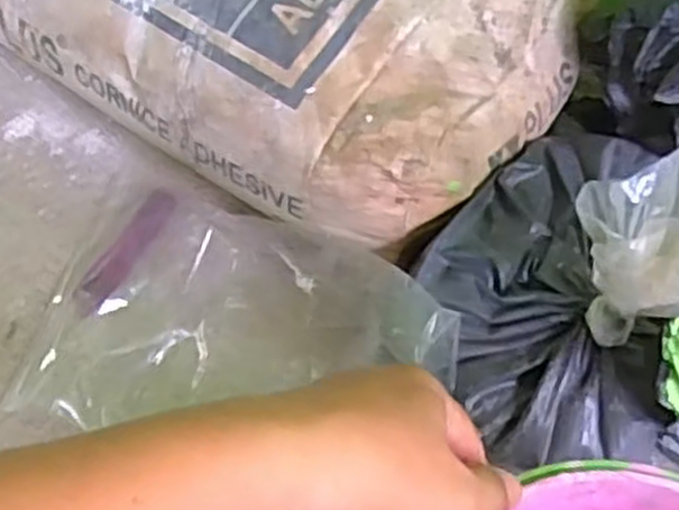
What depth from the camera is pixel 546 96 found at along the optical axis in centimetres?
57.7

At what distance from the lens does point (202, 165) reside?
59.8 centimetres

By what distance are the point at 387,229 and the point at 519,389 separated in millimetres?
125

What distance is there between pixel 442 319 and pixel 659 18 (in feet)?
0.722

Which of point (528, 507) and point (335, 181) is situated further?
point (335, 181)

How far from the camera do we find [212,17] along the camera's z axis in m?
0.564

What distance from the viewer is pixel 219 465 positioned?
241mm

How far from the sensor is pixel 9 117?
0.707 m

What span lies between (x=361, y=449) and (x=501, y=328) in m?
0.259

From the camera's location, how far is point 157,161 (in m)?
0.674

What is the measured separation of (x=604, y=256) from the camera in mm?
437

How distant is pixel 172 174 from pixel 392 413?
1.400 ft

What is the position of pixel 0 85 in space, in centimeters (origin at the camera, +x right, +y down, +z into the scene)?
(-28.5, -14.2, 72.0)

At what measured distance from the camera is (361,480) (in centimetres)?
27.3

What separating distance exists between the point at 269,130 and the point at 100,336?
18.8 centimetres

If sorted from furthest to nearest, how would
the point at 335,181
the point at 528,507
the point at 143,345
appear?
1. the point at 143,345
2. the point at 335,181
3. the point at 528,507

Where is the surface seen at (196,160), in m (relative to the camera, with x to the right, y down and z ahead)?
(-0.098, -0.065, 0.597)

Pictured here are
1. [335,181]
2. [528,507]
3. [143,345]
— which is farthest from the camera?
[143,345]

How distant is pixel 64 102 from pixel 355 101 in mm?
295

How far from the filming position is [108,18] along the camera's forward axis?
58.5 cm

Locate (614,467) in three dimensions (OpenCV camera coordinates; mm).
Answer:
(113, 87, 375)
